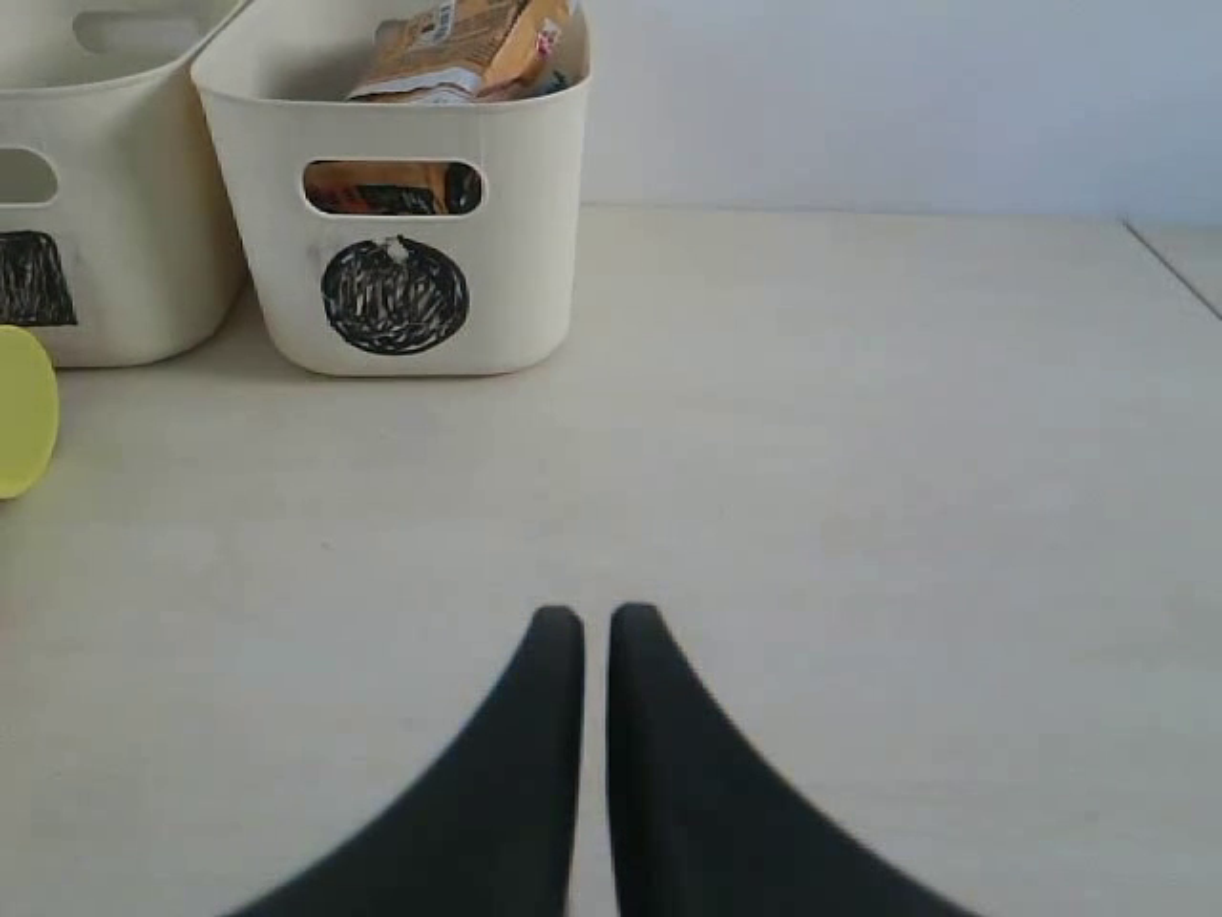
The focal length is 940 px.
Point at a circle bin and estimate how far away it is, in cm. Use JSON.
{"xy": [485, 272], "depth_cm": 44.1}
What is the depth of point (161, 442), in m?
0.436
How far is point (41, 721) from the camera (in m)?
0.313
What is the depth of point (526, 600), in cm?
36.2
